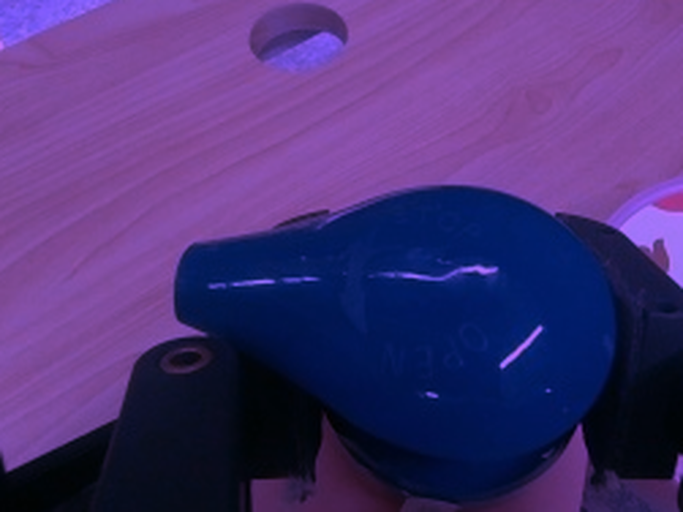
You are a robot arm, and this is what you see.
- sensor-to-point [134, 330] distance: 23.0 cm
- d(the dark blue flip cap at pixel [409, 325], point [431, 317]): 0.3 cm
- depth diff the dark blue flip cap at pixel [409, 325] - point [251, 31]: -23.7 cm
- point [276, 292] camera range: 7.7 cm
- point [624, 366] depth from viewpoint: 7.4 cm
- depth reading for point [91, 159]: 27.2 cm
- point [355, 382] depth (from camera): 7.1 cm
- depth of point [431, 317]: 6.9 cm
